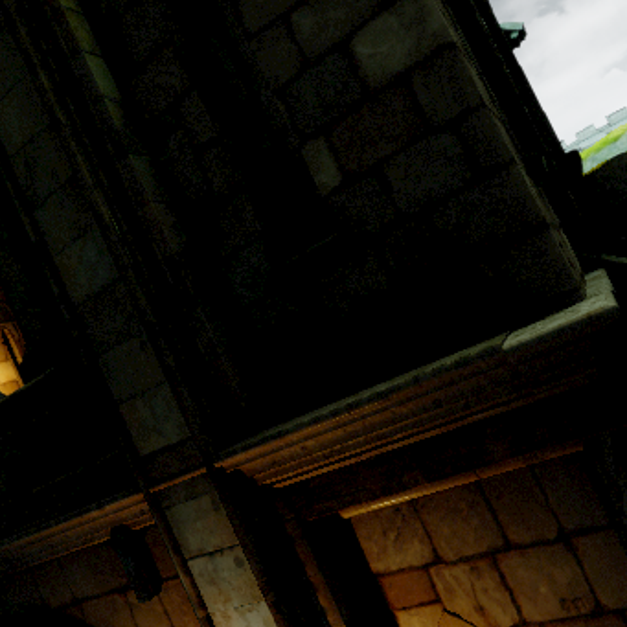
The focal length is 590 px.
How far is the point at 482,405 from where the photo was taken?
2681mm

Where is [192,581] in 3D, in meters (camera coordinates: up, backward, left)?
(-1.54, -3.30, 0.70)

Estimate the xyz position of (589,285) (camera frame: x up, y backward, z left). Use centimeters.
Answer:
(14, -322, -144)

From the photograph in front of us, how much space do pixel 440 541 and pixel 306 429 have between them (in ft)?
3.25

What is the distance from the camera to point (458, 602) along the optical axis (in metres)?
3.15

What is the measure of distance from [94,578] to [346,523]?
74.2 inches

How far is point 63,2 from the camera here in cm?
342

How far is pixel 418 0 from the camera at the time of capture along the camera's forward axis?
2775 millimetres

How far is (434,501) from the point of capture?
3.12 m

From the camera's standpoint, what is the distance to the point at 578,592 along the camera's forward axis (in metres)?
2.90

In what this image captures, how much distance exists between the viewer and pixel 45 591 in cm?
414

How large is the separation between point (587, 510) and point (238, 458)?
5.56 feet

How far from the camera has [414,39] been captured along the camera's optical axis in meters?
2.81

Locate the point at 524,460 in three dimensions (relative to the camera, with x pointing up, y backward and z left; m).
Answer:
(-0.71, -2.91, -1.01)

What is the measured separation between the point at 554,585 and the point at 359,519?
1.00 m

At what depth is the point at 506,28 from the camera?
11018mm
